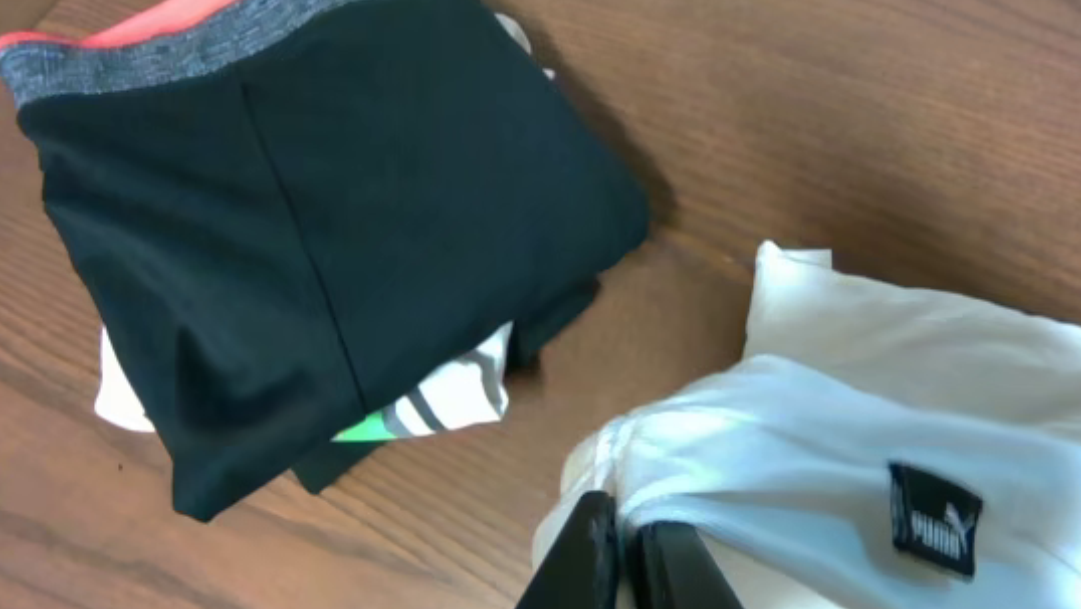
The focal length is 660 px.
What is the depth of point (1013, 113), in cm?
35.0
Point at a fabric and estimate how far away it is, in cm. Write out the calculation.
Pixel: (332, 179)
Endpoints: (89, 288), (552, 88)
Size in the image = √((552 − 89)² + (288 − 88)²) = 504 px
Real size ≈ 19.6 cm
Depth = focal length × real size ÷ size in the image = 660 × 19.6 ÷ 504 = 25.7 cm
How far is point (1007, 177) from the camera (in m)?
0.337
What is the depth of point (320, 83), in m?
0.263
